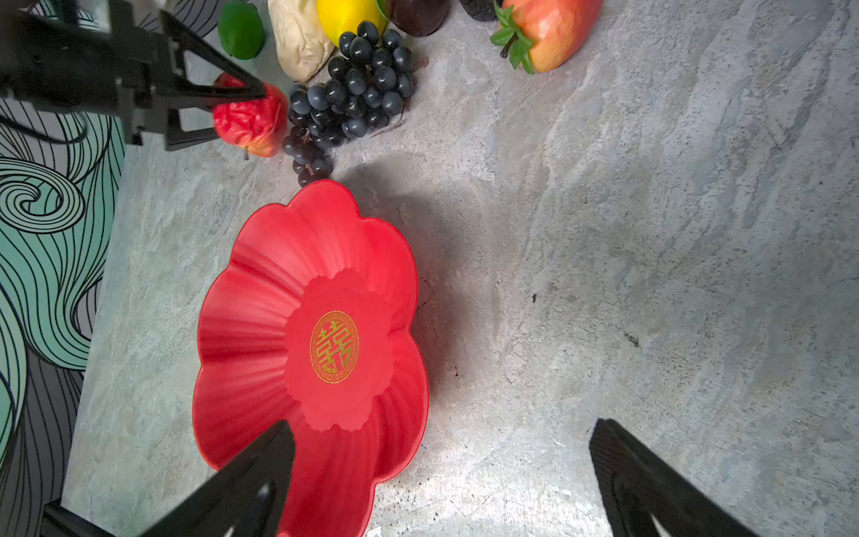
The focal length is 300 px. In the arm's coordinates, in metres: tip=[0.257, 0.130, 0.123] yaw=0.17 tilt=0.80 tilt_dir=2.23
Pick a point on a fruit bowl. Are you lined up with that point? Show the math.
Fruit bowl: pixel (311, 355)
Where the gripper would land if lowered straight down: (518, 386)
Gap right in the image ≈ -0.192 m
Gap up in the image ≈ 0.015 m
Image right, in the arm's axes = (cos(yaw), sin(yaw)) = (cos(0.17), sin(0.17)) = (0.986, 0.169)
Image up, in the arm's axes = (-sin(yaw), cos(yaw)) = (-0.169, 0.986)
Move = gap right × image right + gap up × image up = -0.192 × (0.986, 0.169) + 0.015 × (-0.169, 0.986) = (-0.192, -0.018) m
New position = tip + move = (0.257, 0.130) + (-0.192, -0.018) = (0.065, 0.112) m
Distance to move = √((-0.192)² + (-0.018)²) = 0.193 m
Lined up (within 0.02 m)? 0.193 ≥ 0.02, so no
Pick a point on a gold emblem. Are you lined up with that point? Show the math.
Gold emblem: pixel (335, 332)
Where the gripper would land if lowered straight down: (518, 386)
Gap right in the image ≈ -0.164 m
Gap up in the image ≈ 0.034 m
Image right, in the arm's axes = (cos(yaw), sin(yaw)) = (cos(0.17), sin(0.17)) = (0.986, 0.169)
Image up, in the arm's axes = (-sin(yaw), cos(yaw)) = (-0.169, 0.986)
Move = gap right × image right + gap up × image up = -0.164 × (0.986, 0.169) + 0.034 × (-0.169, 0.986) = (-0.167, 0.006) m
New position = tip + move = (0.257, 0.130) + (-0.167, 0.006) = (0.090, 0.136) m
Distance to move = √((-0.167)² + 0.006²) = 0.167 m
Lined up (within 0.02 m)? 0.167 ≥ 0.02, so no
